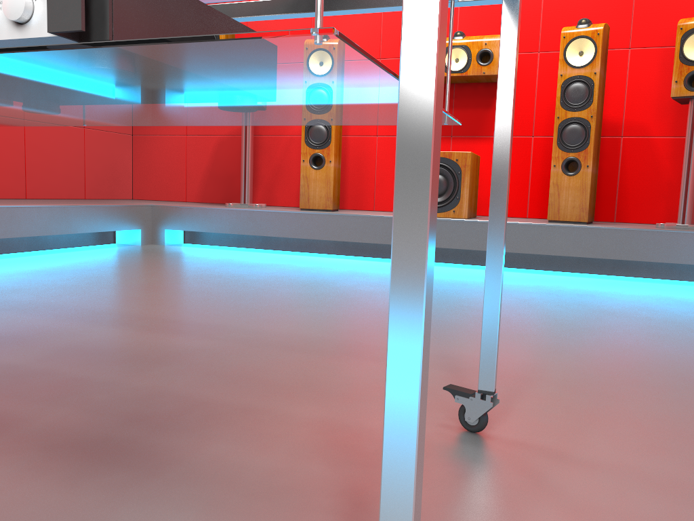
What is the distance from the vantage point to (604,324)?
1821 mm

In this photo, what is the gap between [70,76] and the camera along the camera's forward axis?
0.62 metres

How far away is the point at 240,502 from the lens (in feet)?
2.33

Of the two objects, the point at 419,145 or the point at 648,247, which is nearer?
the point at 419,145

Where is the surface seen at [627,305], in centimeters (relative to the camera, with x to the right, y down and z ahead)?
(101, 16, 217)

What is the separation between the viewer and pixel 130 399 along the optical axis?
103 cm

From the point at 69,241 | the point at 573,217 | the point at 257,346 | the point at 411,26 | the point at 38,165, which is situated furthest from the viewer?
the point at 38,165

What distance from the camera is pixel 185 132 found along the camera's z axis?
14.9ft

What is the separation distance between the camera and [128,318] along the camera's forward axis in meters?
1.66

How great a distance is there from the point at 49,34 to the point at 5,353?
3.16 feet

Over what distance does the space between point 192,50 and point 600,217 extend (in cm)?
352

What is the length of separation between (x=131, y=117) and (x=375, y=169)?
3.15 meters

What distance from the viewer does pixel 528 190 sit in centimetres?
372

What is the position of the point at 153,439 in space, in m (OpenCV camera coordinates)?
(-0.28, 0.26, 0.88)

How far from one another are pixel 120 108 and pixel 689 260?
2.68 m

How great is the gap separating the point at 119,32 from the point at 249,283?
1.85 metres

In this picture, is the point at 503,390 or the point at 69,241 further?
the point at 69,241

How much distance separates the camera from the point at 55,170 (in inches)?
158

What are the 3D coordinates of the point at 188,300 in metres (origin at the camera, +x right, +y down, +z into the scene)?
(-0.52, 0.13, 1.96)

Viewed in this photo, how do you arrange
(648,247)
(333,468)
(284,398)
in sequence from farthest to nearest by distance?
(648,247) → (284,398) → (333,468)

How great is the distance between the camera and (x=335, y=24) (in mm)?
4044

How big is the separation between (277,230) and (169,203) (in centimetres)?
112

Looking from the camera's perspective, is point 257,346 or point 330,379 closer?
point 330,379
